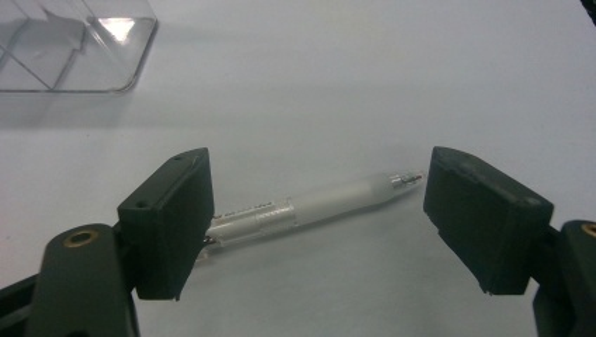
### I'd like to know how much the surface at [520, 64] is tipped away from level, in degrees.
0

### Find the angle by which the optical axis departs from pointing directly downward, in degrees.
27

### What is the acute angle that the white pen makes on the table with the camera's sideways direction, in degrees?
14

